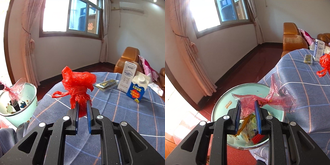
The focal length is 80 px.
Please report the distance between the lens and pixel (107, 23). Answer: Approximately 178.7 centimeters.
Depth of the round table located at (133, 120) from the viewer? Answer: Approximately 18.7 centimeters.
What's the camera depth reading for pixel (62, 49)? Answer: Approximately 132.3 centimeters.
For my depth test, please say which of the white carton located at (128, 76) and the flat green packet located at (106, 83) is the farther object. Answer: The flat green packet.
